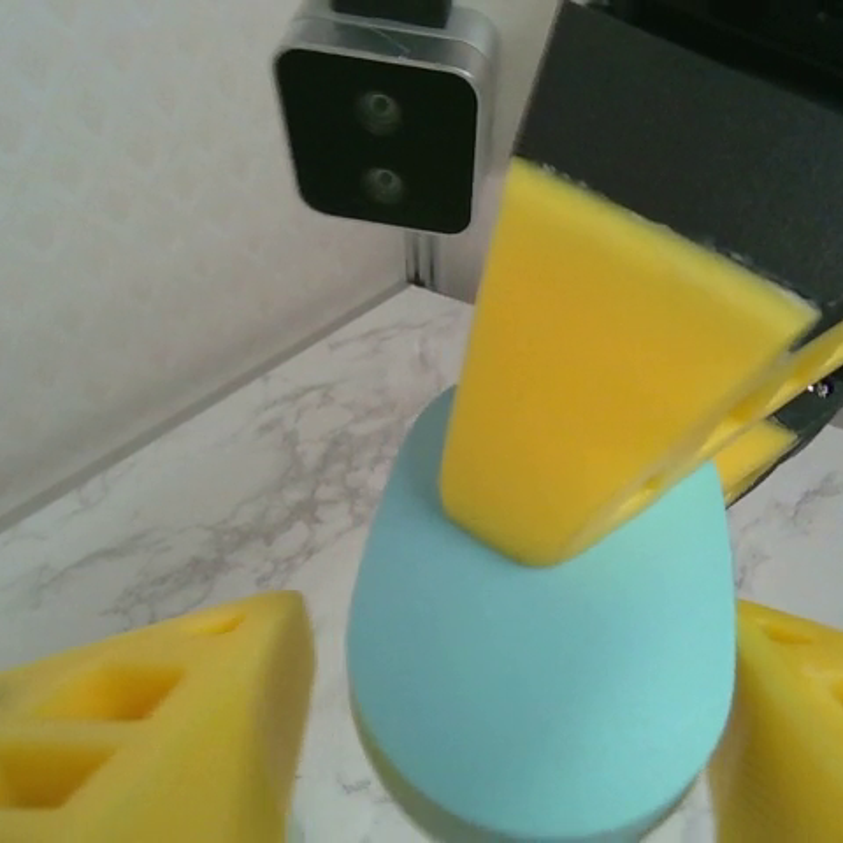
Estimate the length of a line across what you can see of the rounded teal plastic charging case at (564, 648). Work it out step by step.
Physical span ≈ 4.2 cm
Endpoints: (355, 588), (731, 696)
Span in pixels = √((731 − 355)² + (696 − 588)²) = 391 px
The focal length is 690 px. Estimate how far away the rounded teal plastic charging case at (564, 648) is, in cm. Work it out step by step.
Distance = focal length × physical span / span in pixels = 690 × 4.2 / 391 = 7.4 cm
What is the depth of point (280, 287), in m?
0.737
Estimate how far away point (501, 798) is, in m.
0.066
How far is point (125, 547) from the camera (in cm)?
51.4
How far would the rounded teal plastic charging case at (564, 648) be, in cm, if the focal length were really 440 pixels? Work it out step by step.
Distance = focal length × physical span / span in pixels = 440 × 4.2 / 391 = 4.7 cm
